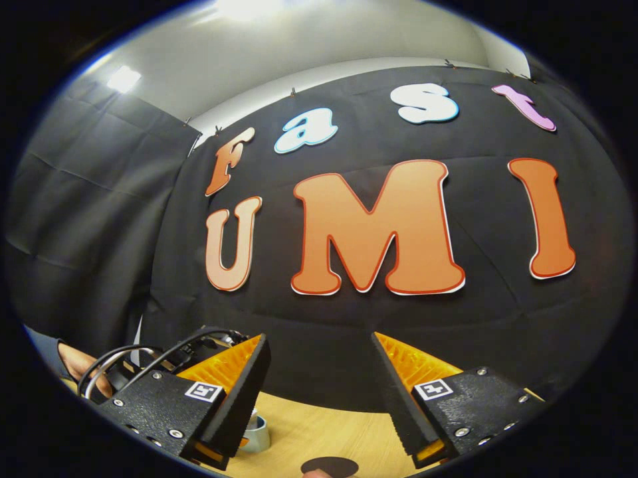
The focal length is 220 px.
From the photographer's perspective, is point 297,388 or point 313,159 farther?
point 313,159

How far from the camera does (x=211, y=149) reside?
0.956 metres

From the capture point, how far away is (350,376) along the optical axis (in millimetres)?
349

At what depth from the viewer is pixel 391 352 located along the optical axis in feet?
0.371

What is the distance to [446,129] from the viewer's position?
0.388 m

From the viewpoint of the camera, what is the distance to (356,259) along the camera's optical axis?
403 mm

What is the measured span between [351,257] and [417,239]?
0.433 ft

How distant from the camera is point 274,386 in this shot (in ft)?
1.378

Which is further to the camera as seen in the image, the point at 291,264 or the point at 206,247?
the point at 206,247

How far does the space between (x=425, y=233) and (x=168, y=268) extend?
916 millimetres

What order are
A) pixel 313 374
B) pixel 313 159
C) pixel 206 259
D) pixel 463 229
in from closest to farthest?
pixel 463 229
pixel 313 374
pixel 313 159
pixel 206 259

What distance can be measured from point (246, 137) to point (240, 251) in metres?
0.604

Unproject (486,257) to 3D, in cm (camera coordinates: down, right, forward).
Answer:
(3.3, 29.5, 28.7)

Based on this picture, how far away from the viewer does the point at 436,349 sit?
0.290 m

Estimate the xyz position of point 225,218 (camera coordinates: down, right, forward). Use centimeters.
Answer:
(-8.2, -31.5, 67.1)

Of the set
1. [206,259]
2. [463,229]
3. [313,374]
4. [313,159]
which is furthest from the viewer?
[206,259]

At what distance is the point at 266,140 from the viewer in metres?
0.721

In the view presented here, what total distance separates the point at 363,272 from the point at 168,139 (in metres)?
1.258

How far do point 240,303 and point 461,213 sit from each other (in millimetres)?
588

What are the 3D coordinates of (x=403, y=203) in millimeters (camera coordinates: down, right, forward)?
(-79, 164, 388)

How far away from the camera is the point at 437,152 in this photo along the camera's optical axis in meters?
0.387

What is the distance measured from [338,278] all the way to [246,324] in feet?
1.014

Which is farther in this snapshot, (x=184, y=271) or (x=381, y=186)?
(x=184, y=271)
